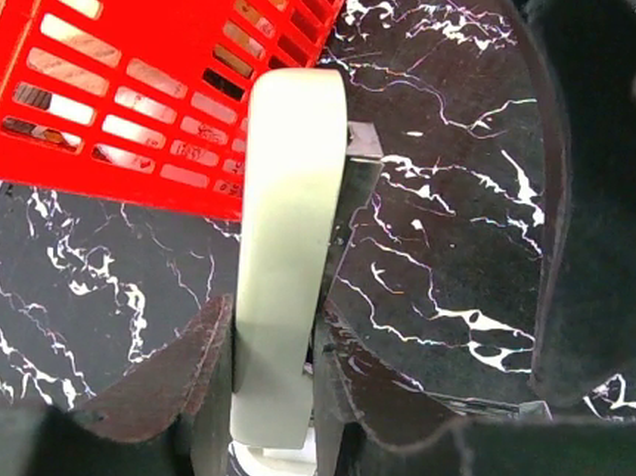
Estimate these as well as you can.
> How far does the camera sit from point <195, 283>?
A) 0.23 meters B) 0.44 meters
B) 0.44 meters
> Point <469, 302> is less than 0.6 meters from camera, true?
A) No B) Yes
B) Yes
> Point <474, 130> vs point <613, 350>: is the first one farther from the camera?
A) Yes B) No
A) Yes
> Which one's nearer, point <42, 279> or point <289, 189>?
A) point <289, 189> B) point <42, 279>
A) point <289, 189>
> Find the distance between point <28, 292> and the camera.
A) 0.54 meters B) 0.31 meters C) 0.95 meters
A) 0.54 meters
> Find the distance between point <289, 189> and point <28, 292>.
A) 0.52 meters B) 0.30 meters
A) 0.52 meters
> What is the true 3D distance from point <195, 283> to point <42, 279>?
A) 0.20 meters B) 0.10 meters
A) 0.20 meters
